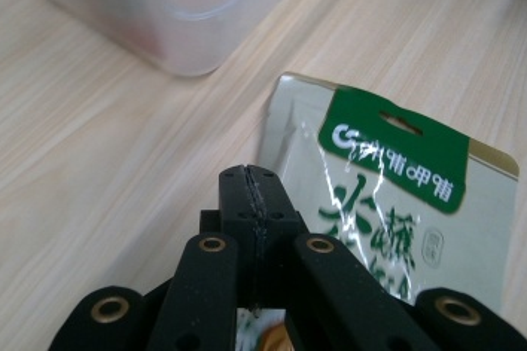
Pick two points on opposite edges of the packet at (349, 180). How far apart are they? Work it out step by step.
Real size ≈ 12.4 cm
Edge pixels: (263, 142), (507, 249)
Apparent size = √((507 - 263)² + (249 - 142)²) = 266 px
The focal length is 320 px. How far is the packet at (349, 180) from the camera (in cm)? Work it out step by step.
Distance from the camera = focal length · real size / apparent size = 320 · 12.4 / 266 = 14.9 cm
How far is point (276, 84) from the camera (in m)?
0.18
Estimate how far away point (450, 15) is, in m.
0.20
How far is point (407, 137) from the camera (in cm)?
16.0
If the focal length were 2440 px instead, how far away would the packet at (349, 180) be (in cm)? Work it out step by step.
Distance from the camera = focal length · real size / apparent size = 2440 · 12.4 / 266 = 113.7 cm
